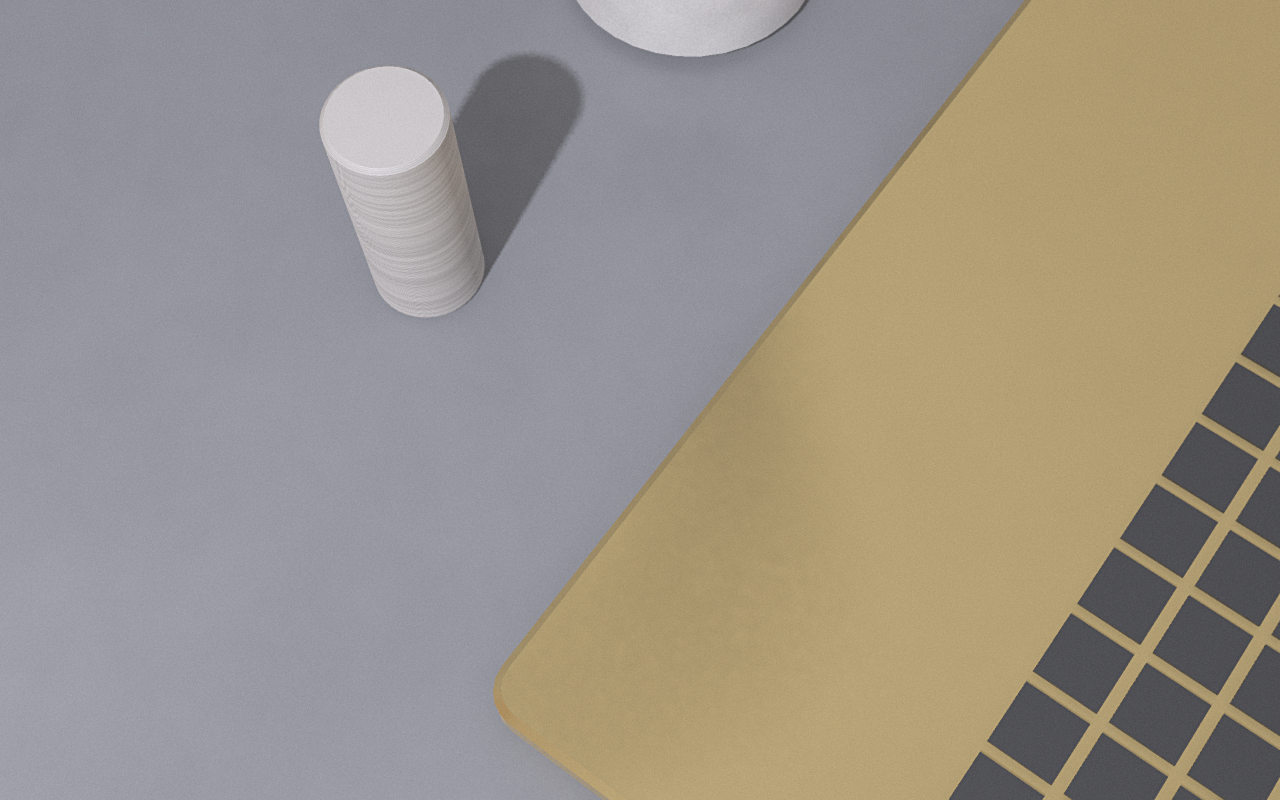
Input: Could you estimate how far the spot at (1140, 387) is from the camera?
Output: approx. 38 cm
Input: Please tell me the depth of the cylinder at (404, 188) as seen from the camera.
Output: approx. 35 cm
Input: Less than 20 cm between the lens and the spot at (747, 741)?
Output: nope
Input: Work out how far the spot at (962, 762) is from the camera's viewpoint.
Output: approx. 35 cm
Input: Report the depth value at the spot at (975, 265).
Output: approx. 39 cm
